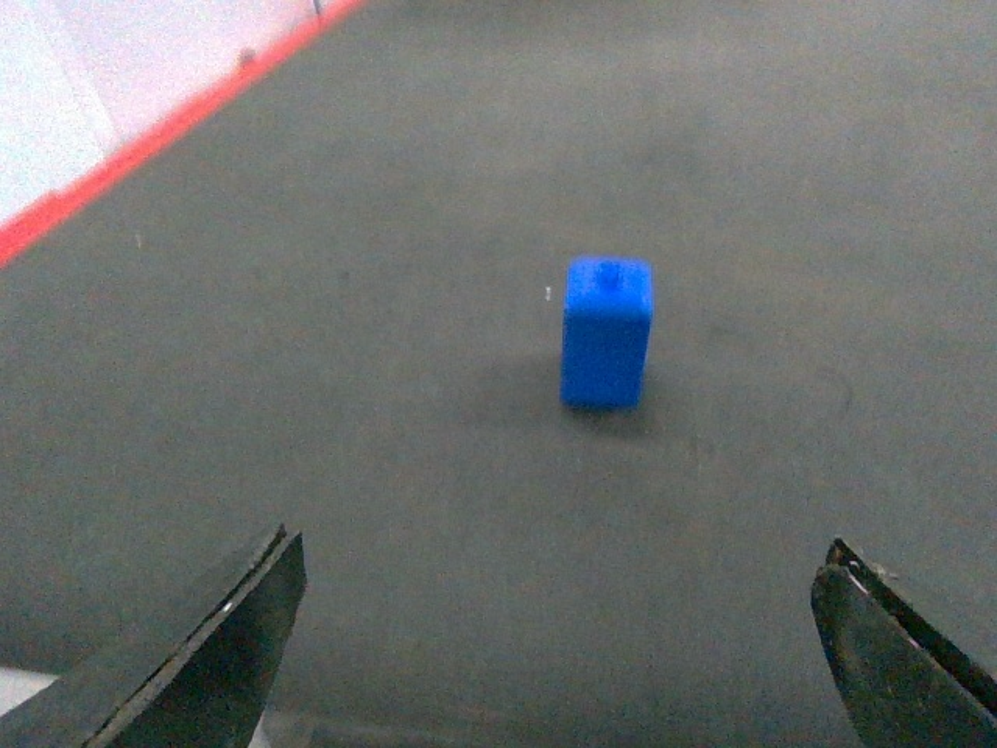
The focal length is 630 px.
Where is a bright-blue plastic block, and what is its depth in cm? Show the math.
Pixel: (608, 332)
Endpoints: (600, 408), (612, 258)
Span in pixels = sqrt((612 - 600)**2 + (408 - 258)**2) = 150 px
Physical span ~ 8.4 cm
Distance = focal length * physical span / span in pixels = 630 * 8.4 / 150 = 35.3 cm
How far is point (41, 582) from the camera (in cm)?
30.0
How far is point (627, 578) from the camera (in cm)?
28.7
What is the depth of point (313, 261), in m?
0.492
